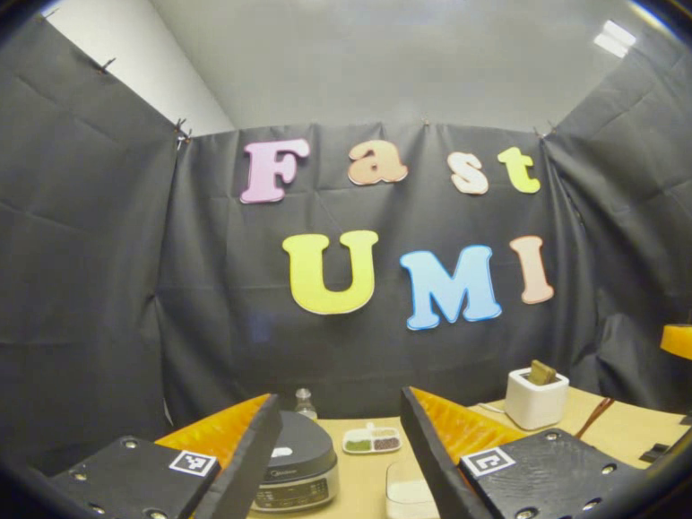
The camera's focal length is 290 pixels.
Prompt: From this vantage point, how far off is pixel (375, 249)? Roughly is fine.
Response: I'd estimate 1.01 m.

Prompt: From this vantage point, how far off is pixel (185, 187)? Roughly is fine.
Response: I'd estimate 1.07 m.

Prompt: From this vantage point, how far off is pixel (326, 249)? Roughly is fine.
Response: I'd estimate 1.01 m.

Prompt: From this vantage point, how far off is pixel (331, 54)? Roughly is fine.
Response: I'd estimate 1.80 m.

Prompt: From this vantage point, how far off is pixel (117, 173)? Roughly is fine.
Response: I'd estimate 0.76 m.

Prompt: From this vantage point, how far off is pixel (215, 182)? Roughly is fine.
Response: I'd estimate 1.09 m.

